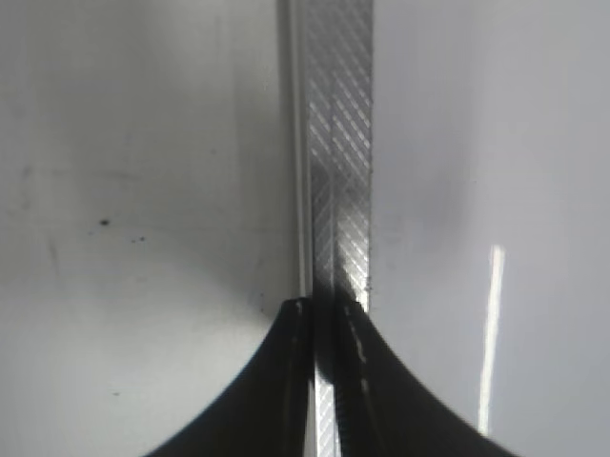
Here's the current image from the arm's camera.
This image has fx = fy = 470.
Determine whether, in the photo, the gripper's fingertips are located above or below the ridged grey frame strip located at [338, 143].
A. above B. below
B.
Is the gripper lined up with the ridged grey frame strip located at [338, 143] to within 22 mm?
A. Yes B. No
B.
